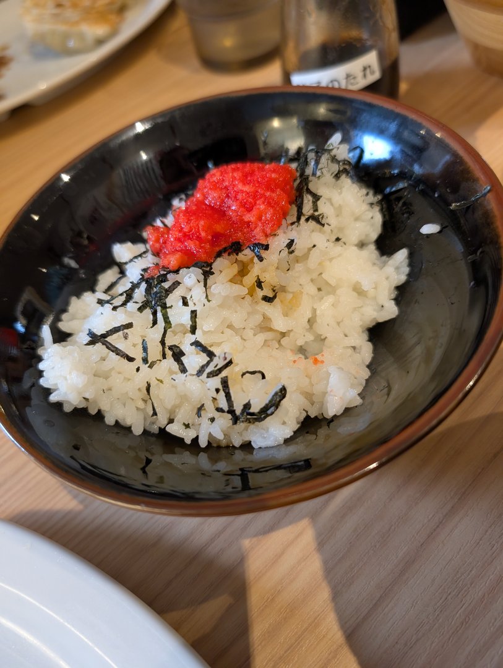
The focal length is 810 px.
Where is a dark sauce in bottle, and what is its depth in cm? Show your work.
Position in the image: (349, 54)
Edge pixels: (300, 54), (399, 77)
Size in pixels = √((399 − 300)² + (77 − 54)²) = 102 px
True size ≈ 4.9 cm
Depth = focal length × true size / size in pixels = 810 × 4.9 / 102 = 38.9 cm
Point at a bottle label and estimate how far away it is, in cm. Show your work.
Position in the image: (343, 73)
Edge pixels: (291, 81), (380, 67)
Size in pixels = √((380 − 291)² + (81 − 67)²) = 90 px
True size ≈ 4.3 cm
Depth = focal length × true size / size in pixels = 810 × 4.3 / 90 = 38.7 cm
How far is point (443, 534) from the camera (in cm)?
28.2
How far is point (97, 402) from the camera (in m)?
0.307
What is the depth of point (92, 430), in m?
0.300
